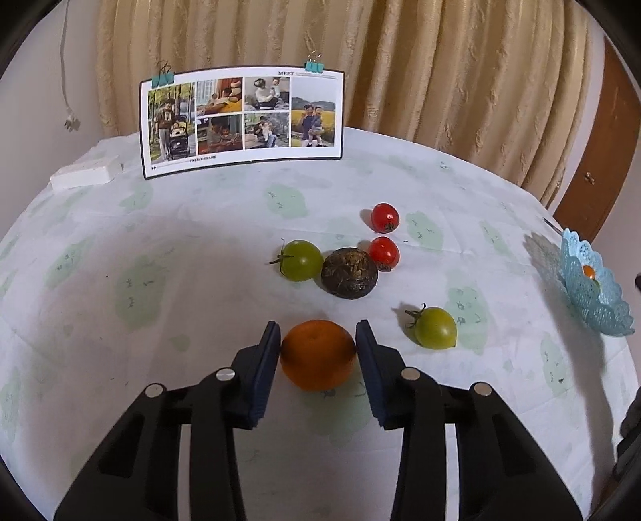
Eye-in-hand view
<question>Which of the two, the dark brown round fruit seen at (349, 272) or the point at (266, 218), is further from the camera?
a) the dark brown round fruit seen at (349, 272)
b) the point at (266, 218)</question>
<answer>b</answer>
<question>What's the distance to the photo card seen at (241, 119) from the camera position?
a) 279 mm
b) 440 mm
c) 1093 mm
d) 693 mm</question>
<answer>a</answer>
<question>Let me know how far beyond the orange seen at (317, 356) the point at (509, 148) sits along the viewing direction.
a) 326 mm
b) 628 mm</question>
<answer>b</answer>
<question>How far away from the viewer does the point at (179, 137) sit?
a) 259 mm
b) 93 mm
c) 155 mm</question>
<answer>a</answer>
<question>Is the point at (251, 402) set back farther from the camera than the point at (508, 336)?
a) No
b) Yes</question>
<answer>a</answer>
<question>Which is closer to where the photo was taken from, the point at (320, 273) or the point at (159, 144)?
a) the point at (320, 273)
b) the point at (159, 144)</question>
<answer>a</answer>
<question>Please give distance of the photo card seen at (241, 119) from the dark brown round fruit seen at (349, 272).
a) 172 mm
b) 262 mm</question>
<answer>b</answer>
